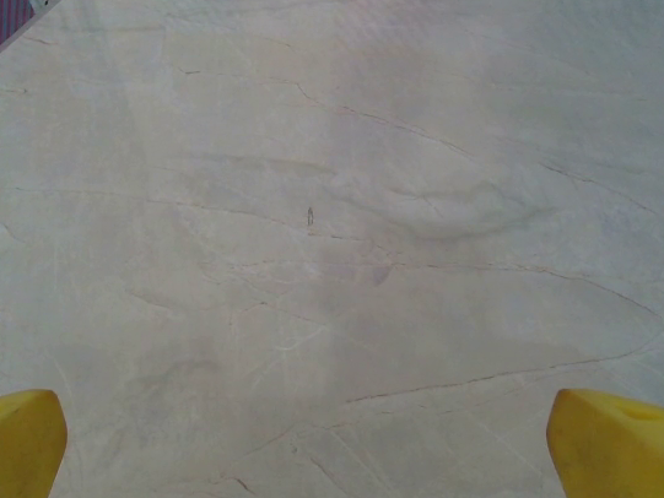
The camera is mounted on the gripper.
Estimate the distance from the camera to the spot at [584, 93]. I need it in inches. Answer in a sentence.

The range from the camera to the spot at [584, 93] is 10.7 inches.

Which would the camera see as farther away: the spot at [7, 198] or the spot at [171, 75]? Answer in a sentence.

Out of the spot at [7, 198] and the spot at [171, 75], the one further from the camera is the spot at [171, 75].

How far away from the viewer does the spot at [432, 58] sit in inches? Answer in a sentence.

The spot at [432, 58] has a depth from the camera of 11.5 inches.

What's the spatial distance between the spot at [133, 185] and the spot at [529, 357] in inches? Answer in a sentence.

The segment joining the spot at [133, 185] and the spot at [529, 357] has a length of 7.1 inches.

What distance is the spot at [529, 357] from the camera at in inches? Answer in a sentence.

By my estimate, the spot at [529, 357] is 6.7 inches from the camera.

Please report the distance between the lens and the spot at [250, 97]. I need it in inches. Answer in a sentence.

The estimated depth of the spot at [250, 97] from the camera is 10.4 inches.

